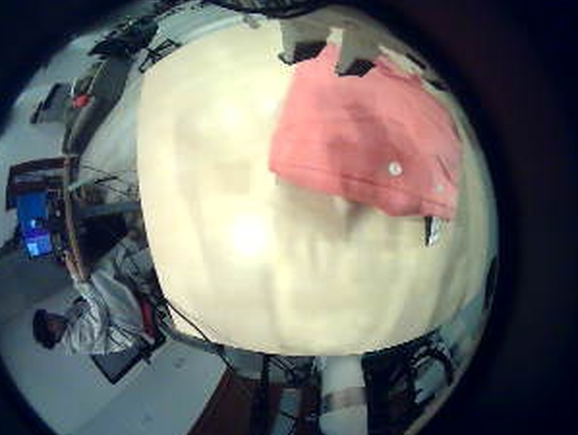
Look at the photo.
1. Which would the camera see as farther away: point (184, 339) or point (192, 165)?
point (184, 339)
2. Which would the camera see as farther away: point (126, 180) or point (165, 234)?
point (126, 180)
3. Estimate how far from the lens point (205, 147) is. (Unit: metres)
0.193
